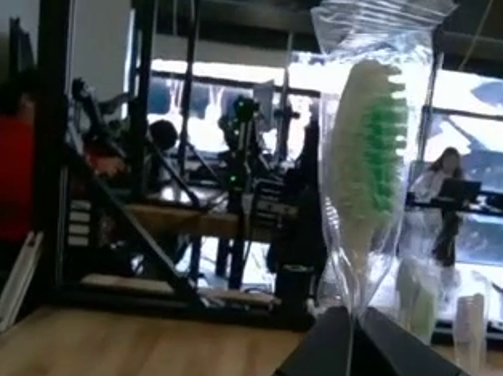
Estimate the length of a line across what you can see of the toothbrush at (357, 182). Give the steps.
Real size ≈ 1.6 cm
Edge pixels: (327, 180), (398, 186)
Size in the image = √((398 - 327)² + (186 - 180)²) = 71 px
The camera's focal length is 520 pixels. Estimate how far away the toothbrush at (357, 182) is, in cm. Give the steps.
Depth = focal length · real size / size in the image = 520 · 1.6 / 71 = 11.7 cm
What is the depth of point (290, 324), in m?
0.766
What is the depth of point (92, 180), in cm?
71.5
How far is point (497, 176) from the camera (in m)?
4.691
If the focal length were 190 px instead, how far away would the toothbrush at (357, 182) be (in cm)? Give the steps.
Depth = focal length · real size / size in the image = 190 · 1.6 / 71 = 4.3 cm
